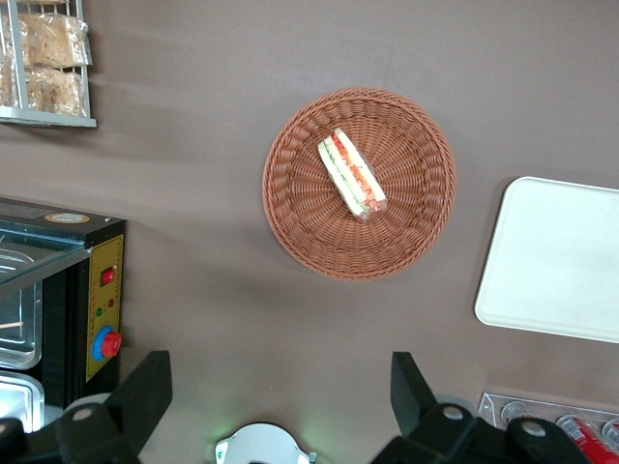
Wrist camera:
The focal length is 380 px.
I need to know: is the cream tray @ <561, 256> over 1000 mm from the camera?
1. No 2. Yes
1.

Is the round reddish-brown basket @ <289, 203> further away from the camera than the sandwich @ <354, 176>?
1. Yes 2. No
1.

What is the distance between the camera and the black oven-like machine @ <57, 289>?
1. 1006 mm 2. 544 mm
2.

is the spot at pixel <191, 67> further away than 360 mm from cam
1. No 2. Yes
2.

